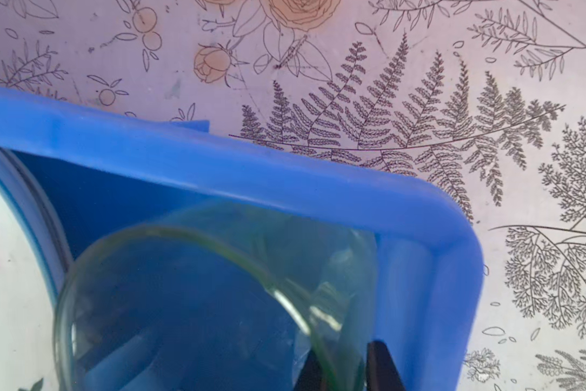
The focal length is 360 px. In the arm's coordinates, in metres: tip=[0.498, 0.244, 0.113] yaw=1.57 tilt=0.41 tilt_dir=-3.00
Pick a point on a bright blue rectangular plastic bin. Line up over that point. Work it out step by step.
Bright blue rectangular plastic bin: at (228, 161)
Where the gripper would land: (343, 365)
Offset right in the picture: about -0.027 m
Offset up in the picture: about 0.050 m
Picture right, in the arm's axes = (cos(yaw), sin(yaw)) = (cos(1.57), sin(1.57)) = (0.001, 1.000)
Picture up, in the arm's axes = (-sin(yaw), cos(yaw)) = (-1.000, 0.001)
Move = offset right * picture right + offset up * picture up = -0.027 * (0.001, 1.000) + 0.050 * (-1.000, 0.001) = (-0.050, -0.027) m
Goal = tip + move = (0.498, 0.244) + (-0.050, -0.027) = (0.448, 0.217) m
Distance to move = sqrt((-0.050)^2 + (-0.027)^2) = 0.057 m
Already lined up (within 0.02 m)? 0.057 >= 0.02, so no
